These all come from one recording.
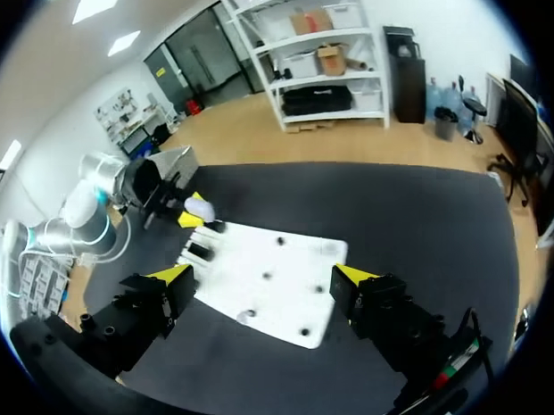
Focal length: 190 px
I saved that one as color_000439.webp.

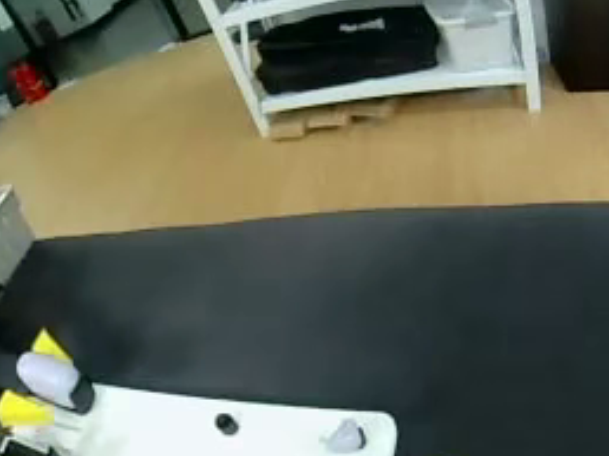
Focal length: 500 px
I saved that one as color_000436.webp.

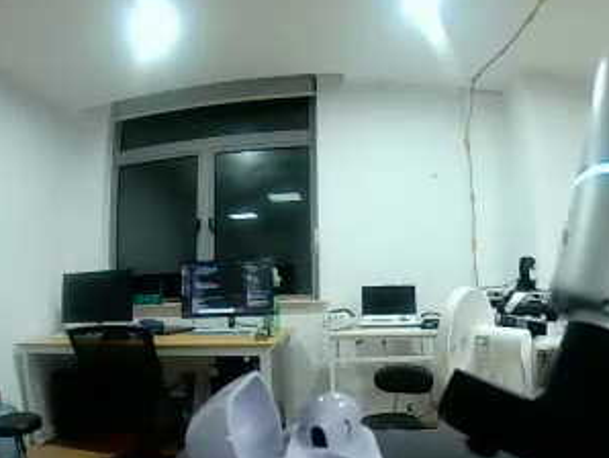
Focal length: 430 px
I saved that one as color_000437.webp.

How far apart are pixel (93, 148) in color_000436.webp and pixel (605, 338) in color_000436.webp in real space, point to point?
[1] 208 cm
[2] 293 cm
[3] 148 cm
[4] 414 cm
[2]
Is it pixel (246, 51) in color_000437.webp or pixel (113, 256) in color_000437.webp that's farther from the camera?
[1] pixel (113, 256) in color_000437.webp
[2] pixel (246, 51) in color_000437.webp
[1]
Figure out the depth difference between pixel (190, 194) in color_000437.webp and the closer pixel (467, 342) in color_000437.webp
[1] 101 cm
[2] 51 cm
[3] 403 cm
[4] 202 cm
[4]
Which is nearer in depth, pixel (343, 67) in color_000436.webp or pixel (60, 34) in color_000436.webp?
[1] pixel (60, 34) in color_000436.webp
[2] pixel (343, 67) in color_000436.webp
[2]
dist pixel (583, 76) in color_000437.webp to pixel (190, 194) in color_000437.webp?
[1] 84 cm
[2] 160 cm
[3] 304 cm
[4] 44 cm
[3]
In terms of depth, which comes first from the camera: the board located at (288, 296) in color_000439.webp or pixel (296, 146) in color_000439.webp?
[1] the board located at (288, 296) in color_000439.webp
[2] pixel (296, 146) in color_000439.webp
[1]
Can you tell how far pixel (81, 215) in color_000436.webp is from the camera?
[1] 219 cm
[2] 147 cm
[1]
